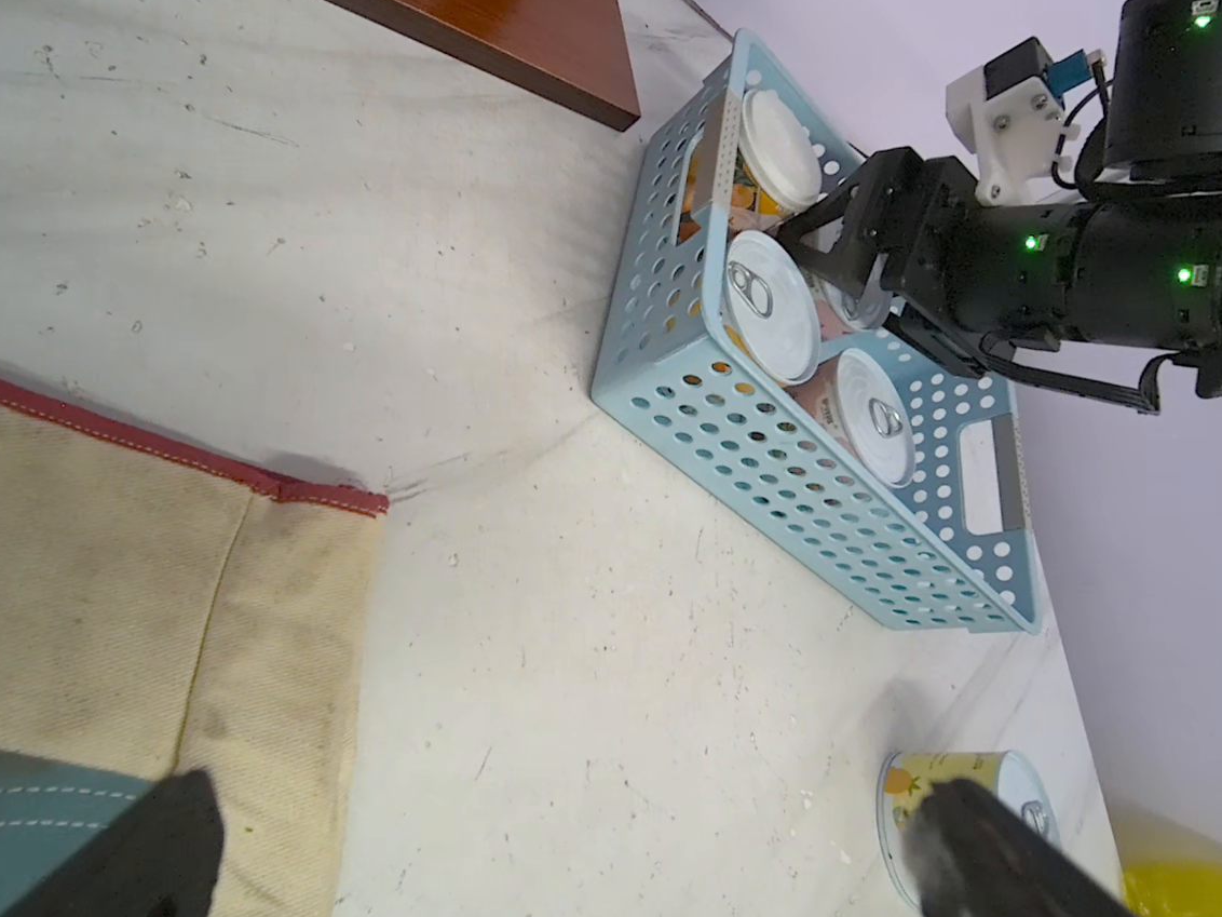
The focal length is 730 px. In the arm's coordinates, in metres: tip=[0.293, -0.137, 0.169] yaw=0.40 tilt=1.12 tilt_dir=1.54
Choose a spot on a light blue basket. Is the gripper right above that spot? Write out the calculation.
Light blue basket: at (683, 387)
Spot straight below the gripper: (213, 825)
Gap right in the image ≈ 0.141 m
Gap up in the image ≈ 0.154 m
Image right, in the arm's axes = (cos(yaw), sin(yaw)) = (cos(0.40), sin(0.40)) = (0.921, 0.389)
Image up, in the arm's axes = (-sin(yaw), cos(yaw)) = (-0.389, 0.921)
Move = gap right × image right + gap up × image up = 0.141 × (0.921, 0.389) + 0.154 × (-0.389, 0.921) = (0.070, 0.197) m
Goal = tip + move = (0.293, -0.137) + (0.070, 0.197) = (0.363, 0.060) m
Length of the move = √(0.070² + 0.197²) = 0.209 m
Lined up (within 0.02 m)? 0.209 ≥ 0.02, so no
